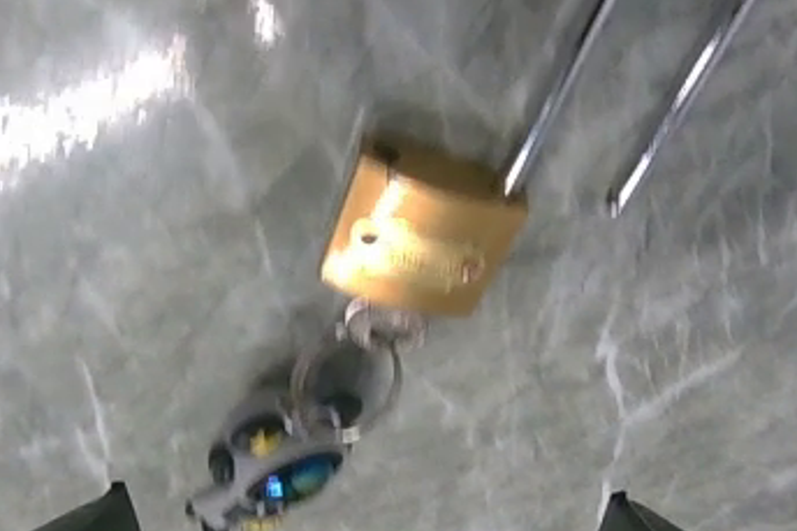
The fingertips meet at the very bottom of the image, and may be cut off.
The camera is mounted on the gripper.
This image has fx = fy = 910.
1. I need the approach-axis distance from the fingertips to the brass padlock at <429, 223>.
The brass padlock at <429, 223> is 1.5 in ahead.
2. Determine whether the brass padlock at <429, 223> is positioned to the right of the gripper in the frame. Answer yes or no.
Yes.
